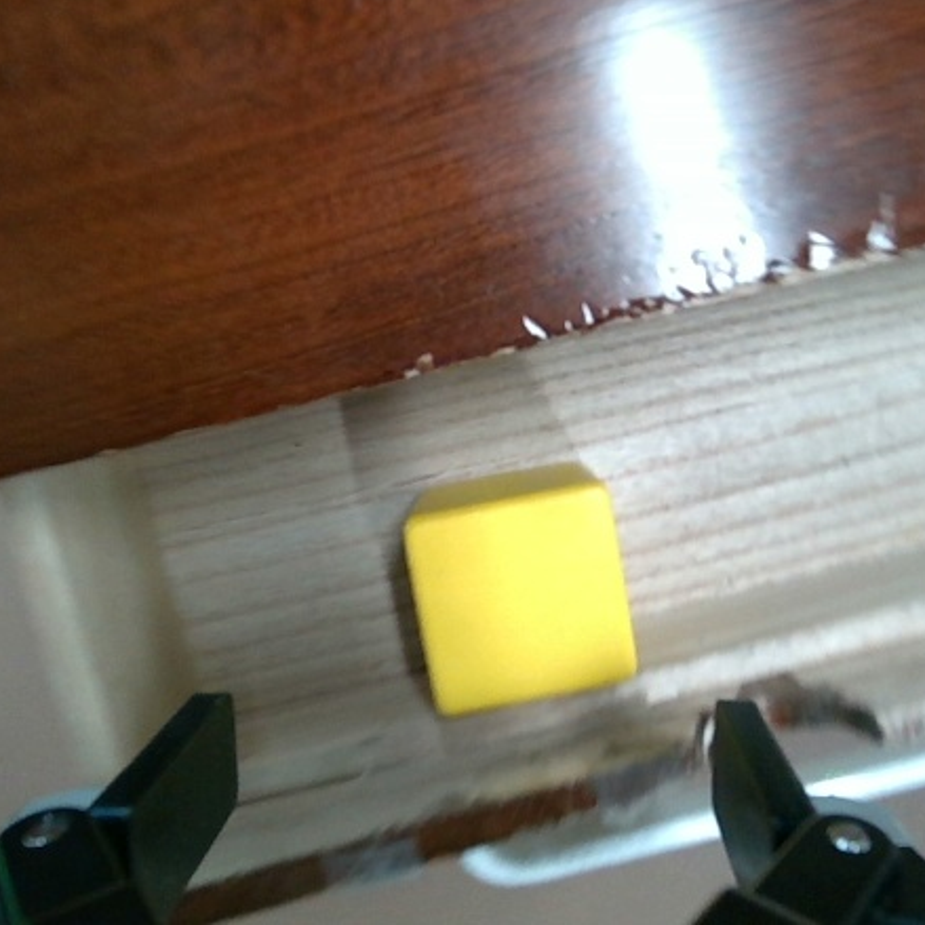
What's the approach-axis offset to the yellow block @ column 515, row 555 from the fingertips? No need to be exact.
0.04 meters
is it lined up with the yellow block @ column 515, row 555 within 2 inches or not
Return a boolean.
true
